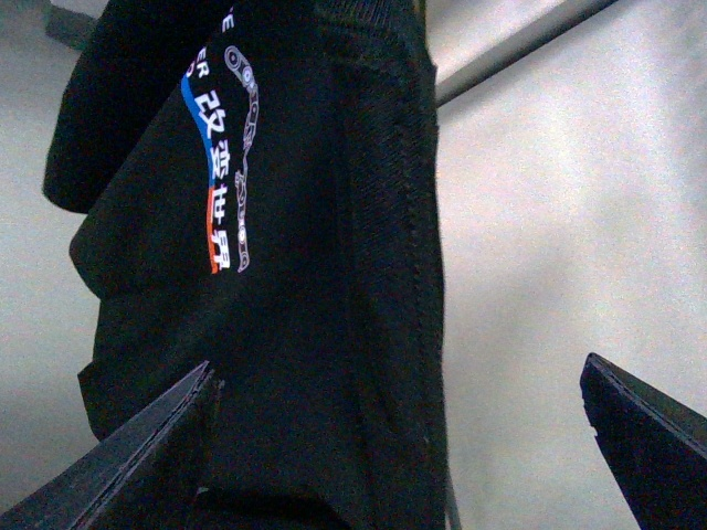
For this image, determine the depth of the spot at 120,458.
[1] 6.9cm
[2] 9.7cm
1
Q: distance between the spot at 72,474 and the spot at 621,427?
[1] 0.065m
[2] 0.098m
2
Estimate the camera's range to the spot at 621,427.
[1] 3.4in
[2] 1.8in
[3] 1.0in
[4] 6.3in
1
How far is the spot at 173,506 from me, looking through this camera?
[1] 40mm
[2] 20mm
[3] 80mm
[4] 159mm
3
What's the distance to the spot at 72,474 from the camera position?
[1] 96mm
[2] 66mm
2
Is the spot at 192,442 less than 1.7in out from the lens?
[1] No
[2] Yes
1
